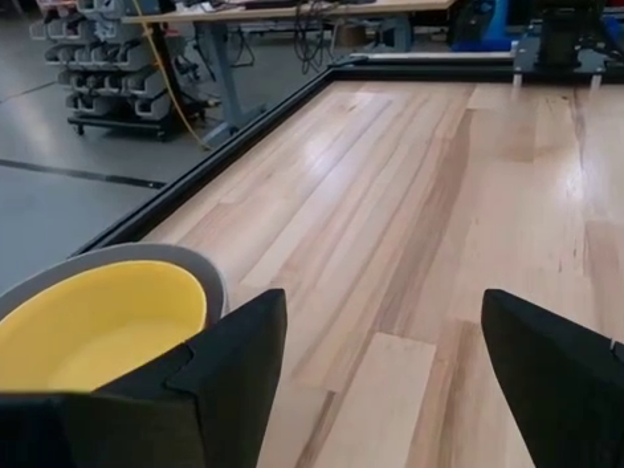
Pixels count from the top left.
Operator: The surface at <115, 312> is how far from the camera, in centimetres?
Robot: approximately 29.5 cm
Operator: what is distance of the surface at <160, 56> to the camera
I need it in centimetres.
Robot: approximately 268.2 cm
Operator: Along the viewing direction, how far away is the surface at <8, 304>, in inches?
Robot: approximately 10.8 in
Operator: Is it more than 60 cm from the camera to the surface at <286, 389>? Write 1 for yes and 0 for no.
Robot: 0
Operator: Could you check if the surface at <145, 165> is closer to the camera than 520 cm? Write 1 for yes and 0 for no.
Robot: 1
